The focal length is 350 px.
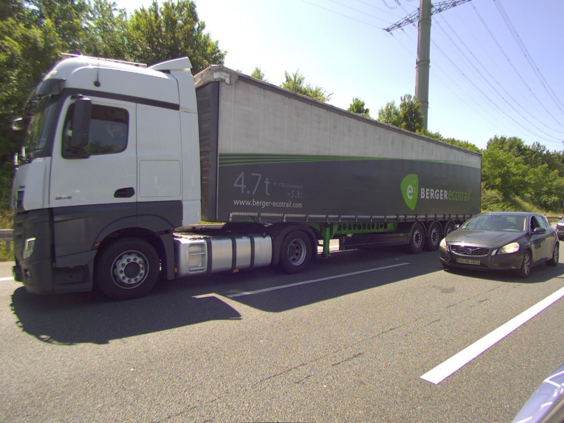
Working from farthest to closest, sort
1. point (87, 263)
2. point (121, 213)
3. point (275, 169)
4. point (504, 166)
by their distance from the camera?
1. point (504, 166)
2. point (275, 169)
3. point (121, 213)
4. point (87, 263)

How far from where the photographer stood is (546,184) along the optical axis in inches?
2540

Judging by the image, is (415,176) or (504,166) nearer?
(415,176)

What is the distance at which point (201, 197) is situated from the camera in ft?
20.8

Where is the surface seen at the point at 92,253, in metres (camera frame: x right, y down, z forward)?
(-2.80, 0.60, 5.11)

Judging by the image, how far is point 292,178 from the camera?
7.73 meters

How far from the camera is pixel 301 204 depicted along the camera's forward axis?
26.0 ft

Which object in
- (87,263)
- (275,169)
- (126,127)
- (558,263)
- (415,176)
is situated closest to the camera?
(87,263)

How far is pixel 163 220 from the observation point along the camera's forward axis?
579cm

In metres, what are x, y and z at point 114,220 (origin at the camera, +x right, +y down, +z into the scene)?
(-2.57, 0.14, 5.30)

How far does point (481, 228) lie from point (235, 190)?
7506mm

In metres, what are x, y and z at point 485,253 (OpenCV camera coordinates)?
(4.44, 0.89, 7.73)

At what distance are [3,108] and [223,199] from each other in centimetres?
1271

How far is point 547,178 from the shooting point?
67.4 metres

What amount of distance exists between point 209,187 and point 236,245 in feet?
3.99

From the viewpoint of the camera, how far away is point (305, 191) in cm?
805

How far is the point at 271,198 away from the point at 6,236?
799 centimetres

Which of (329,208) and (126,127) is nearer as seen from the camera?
(126,127)

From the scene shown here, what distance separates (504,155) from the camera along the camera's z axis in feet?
167

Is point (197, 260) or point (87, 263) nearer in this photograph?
point (87, 263)

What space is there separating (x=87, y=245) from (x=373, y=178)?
744cm

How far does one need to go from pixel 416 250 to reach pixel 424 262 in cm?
214

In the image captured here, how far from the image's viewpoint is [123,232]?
5423mm
